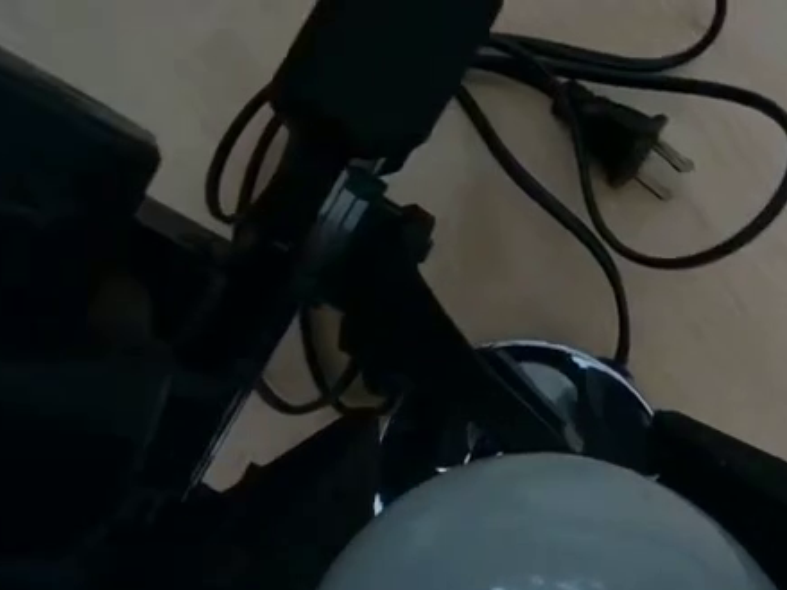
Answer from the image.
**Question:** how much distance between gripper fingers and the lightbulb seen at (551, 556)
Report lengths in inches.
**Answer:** Approximately 2.0 in.

